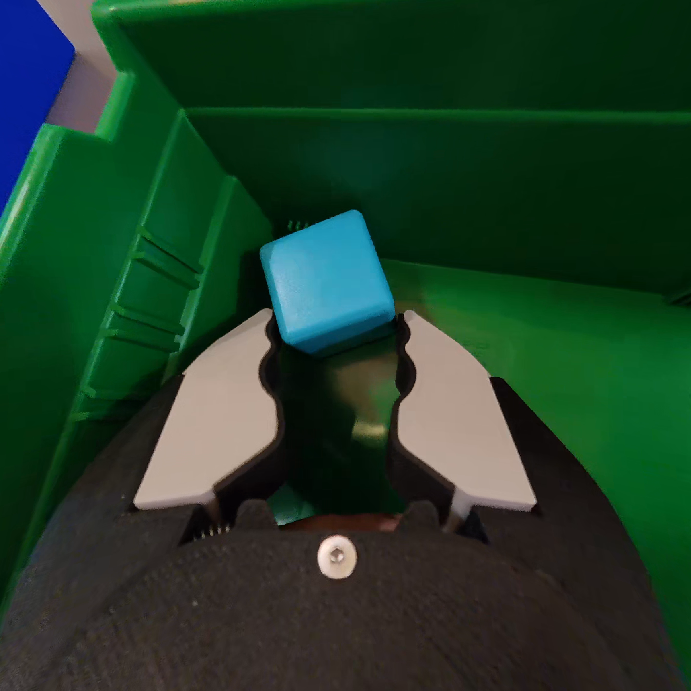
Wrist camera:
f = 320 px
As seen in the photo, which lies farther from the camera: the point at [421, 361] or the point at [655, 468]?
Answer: point at [655, 468]
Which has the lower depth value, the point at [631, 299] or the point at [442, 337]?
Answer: point at [442, 337]
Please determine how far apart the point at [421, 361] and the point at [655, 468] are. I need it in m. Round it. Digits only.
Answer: 0.10
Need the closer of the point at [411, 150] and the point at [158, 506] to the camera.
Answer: point at [158, 506]
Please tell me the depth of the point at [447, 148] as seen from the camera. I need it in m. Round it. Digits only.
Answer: 0.09
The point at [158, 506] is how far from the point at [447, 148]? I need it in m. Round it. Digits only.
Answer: 0.11
